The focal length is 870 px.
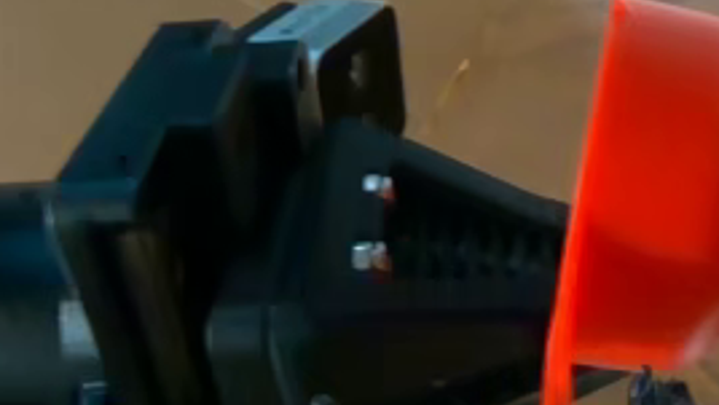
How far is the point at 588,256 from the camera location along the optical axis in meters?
0.12

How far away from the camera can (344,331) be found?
0.13 m

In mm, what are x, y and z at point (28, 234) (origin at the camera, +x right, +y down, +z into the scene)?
(-55, 5, 155)

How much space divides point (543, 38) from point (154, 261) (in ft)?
2.46

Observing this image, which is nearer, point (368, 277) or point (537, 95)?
point (368, 277)

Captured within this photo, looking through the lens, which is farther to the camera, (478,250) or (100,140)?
(478,250)

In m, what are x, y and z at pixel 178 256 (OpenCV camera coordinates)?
(-0.027, 0.008, 0.138)

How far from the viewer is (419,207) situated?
0.17 m

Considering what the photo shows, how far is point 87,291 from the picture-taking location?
0.13 metres

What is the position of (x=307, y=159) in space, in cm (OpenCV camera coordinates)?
(-0.9, -0.8, 16.6)

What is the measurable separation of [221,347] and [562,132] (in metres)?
0.60

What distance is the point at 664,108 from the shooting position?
118mm

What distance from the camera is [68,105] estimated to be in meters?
0.89

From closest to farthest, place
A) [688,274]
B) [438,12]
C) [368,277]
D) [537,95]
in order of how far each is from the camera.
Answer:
[688,274] < [368,277] < [537,95] < [438,12]

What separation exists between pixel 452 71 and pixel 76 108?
1.296 ft

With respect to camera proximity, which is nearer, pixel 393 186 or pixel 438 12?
pixel 393 186

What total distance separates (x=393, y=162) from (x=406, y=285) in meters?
0.03

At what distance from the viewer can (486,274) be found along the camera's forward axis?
15.2 cm

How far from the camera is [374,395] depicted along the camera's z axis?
0.14m

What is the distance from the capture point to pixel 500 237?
6.46 inches

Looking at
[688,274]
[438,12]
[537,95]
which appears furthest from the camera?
[438,12]

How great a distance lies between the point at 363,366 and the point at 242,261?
2.6 centimetres

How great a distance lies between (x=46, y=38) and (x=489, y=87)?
43.4 centimetres
